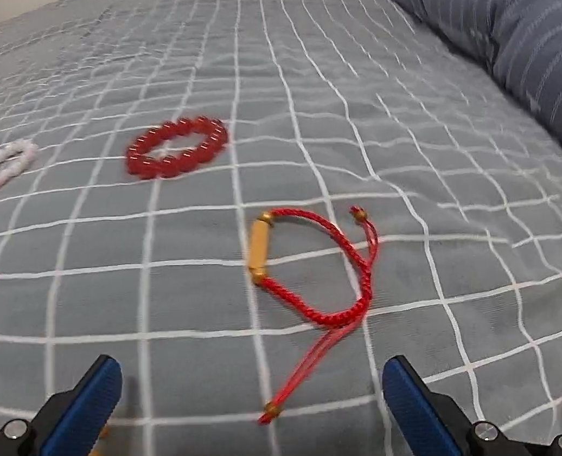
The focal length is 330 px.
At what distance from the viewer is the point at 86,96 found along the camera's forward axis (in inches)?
12.28

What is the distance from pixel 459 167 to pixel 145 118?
0.859 feet

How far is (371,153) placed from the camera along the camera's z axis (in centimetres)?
23.9

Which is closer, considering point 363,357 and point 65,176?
point 363,357

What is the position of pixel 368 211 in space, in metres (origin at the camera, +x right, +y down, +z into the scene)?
(0.049, -0.010, 0.184)

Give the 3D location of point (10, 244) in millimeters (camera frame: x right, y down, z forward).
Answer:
(-162, 4, 153)

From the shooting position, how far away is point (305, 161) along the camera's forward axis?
0.219m

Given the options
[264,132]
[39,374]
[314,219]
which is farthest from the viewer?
[264,132]

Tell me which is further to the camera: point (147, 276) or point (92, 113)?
point (92, 113)

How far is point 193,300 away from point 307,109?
0.664 ft

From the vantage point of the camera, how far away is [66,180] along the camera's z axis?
19.8 cm

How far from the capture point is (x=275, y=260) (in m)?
0.161

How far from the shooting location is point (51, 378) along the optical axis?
0.110 m

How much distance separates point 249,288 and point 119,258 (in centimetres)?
6.8

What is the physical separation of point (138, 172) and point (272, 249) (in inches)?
4.28

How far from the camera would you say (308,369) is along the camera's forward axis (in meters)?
0.127

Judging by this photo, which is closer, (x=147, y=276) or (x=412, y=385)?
(x=412, y=385)

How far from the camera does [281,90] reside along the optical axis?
12.37 inches

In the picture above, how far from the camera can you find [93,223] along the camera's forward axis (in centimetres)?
16.9

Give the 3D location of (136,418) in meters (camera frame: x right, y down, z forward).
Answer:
(-0.056, 0.074, 0.106)

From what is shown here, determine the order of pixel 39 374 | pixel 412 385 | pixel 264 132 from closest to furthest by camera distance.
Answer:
pixel 412 385, pixel 39 374, pixel 264 132

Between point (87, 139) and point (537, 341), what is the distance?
1.144ft

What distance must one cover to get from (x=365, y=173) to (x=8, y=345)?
23.5 centimetres
